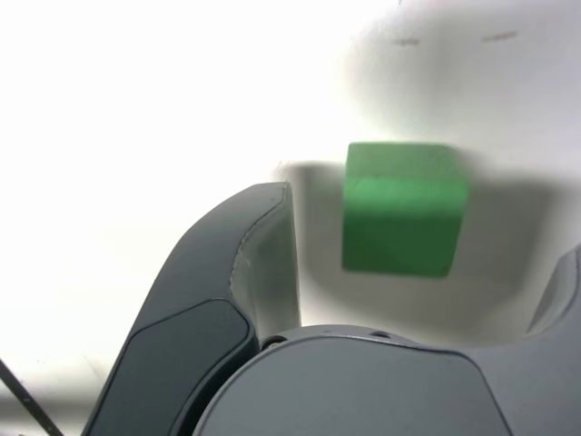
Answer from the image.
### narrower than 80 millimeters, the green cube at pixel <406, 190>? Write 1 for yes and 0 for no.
1

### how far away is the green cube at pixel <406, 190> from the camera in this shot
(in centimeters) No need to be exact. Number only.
12

